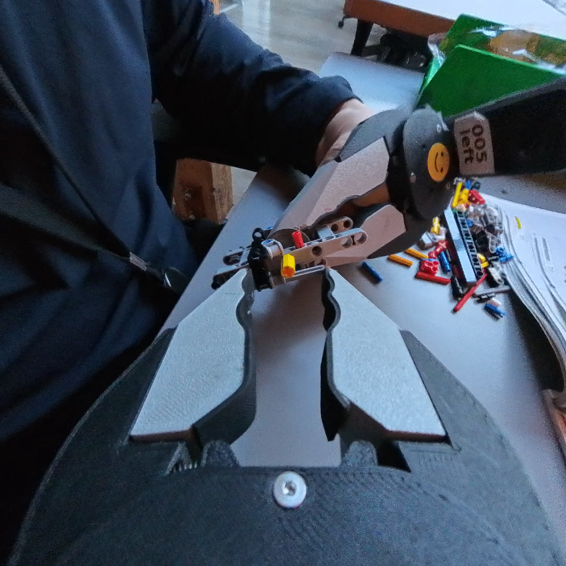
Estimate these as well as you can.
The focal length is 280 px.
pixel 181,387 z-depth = 0.072 m.
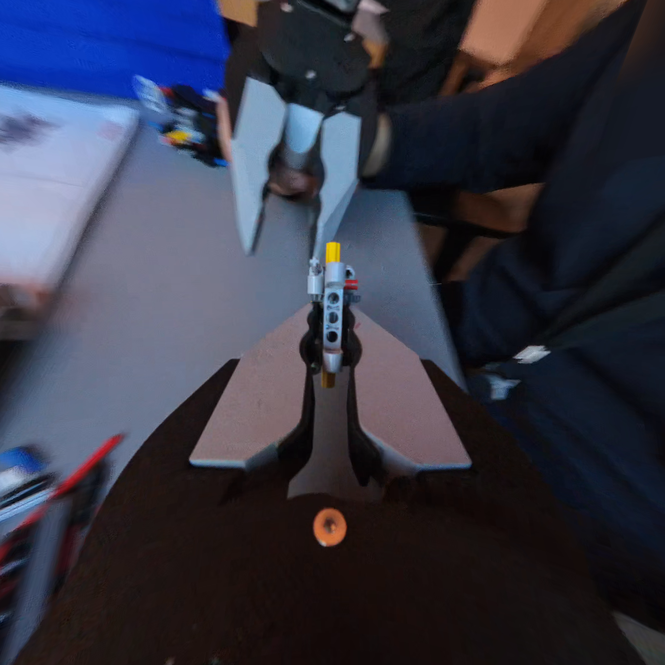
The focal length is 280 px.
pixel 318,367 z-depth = 0.126 m.
